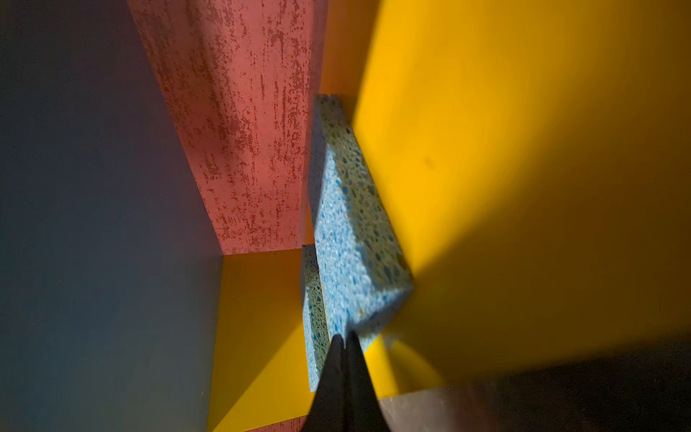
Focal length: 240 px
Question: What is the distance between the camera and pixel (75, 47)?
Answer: approximately 10.3 centimeters

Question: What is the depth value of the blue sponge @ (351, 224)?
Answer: approximately 8.7 centimeters

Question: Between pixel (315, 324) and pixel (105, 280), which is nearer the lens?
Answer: pixel (105, 280)

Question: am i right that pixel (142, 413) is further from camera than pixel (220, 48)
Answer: no

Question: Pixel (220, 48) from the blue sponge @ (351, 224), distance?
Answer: approximately 34.1 centimeters

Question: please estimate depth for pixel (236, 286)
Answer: approximately 33.8 centimeters

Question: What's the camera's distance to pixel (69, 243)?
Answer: approximately 9.6 centimeters

